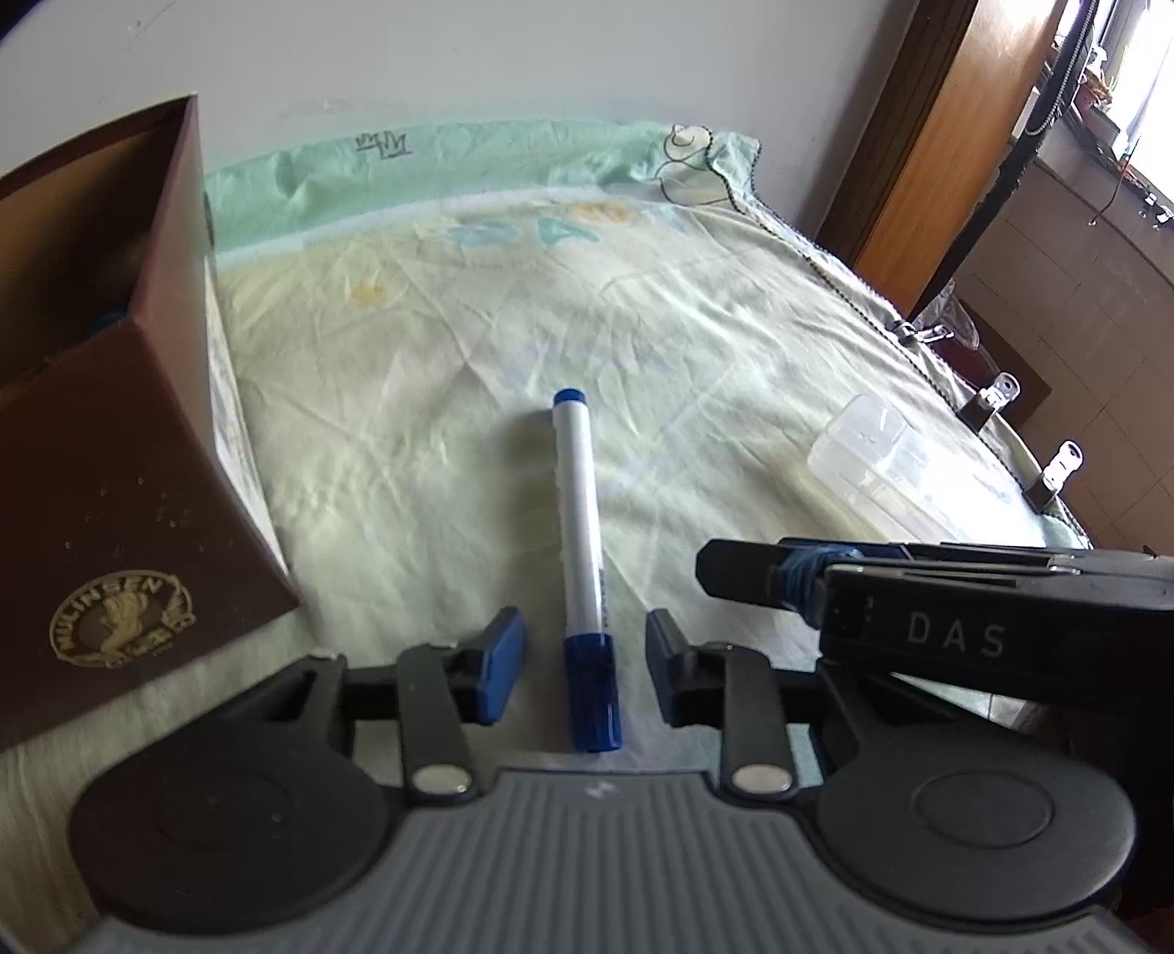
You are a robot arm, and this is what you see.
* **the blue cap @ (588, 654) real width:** 1.4 cm
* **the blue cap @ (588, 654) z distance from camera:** 15.2 cm
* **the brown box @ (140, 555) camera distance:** 8.4 cm
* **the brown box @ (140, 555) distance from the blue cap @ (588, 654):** 12.1 cm
